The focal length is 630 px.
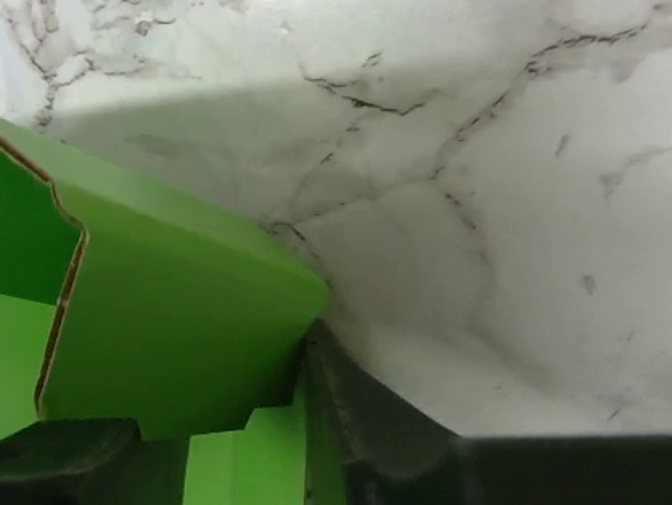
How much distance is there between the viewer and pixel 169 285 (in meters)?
0.10

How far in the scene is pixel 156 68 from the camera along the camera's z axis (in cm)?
16.5

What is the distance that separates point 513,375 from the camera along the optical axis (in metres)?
0.15

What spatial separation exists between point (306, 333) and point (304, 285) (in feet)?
0.04

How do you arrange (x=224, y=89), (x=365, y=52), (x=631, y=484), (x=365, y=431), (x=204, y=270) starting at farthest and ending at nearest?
(x=224, y=89) → (x=365, y=52) → (x=204, y=270) → (x=365, y=431) → (x=631, y=484)

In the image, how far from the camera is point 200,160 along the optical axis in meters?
0.17

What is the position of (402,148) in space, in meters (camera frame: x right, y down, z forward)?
(0.014, -0.023, 0.141)

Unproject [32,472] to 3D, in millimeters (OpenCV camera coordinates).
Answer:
(-32, 23, 64)

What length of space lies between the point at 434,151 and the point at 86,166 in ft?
0.24

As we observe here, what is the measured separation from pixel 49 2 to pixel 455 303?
141 millimetres

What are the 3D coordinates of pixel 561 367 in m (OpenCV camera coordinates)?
(0.049, 0.025, 0.143)

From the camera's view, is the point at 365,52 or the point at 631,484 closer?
the point at 631,484

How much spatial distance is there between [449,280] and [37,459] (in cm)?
10.0

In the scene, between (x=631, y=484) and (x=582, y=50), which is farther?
(x=582, y=50)

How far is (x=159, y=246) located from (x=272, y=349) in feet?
0.14

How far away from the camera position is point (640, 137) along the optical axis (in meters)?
0.12

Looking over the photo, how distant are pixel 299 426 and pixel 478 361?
0.158 ft

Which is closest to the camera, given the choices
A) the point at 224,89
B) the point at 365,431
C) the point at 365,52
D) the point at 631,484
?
the point at 631,484

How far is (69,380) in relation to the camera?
0.294 feet

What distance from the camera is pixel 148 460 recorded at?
0.09m

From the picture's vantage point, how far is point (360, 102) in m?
0.14

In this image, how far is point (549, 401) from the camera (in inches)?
5.80

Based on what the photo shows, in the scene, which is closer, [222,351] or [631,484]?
[631,484]
